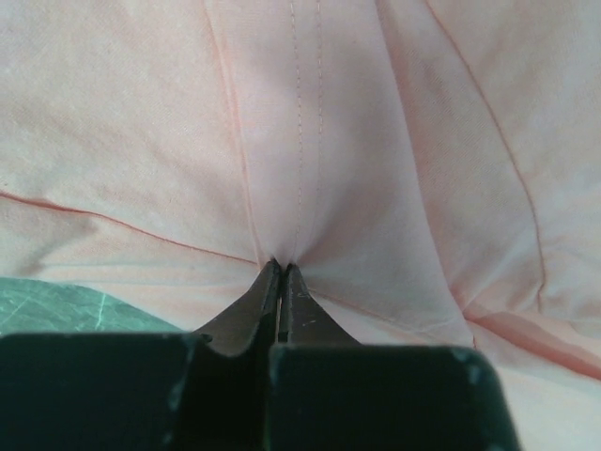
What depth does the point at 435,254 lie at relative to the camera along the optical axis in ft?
0.505

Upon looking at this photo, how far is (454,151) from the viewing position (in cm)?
13.0

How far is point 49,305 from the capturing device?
0.606ft

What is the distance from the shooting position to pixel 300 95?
0.120 metres

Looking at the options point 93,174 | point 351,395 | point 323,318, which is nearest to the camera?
point 351,395

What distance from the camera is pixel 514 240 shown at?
0.147 metres

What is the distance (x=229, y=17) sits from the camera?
0.343 ft

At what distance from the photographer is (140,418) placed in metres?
0.030

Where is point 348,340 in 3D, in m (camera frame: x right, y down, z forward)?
(0.011, 0.025, 0.080)

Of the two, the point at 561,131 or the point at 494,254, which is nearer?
the point at 561,131

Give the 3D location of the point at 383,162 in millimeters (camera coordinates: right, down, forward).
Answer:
(31, -24, 133)

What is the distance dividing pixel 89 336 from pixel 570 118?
0.148 meters

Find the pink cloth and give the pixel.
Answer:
(310, 141)

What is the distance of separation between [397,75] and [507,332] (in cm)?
13.6

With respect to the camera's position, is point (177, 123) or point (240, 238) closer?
point (177, 123)

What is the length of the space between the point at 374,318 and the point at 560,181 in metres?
0.096

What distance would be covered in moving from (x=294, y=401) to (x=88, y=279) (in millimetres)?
160

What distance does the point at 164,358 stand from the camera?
3.3cm
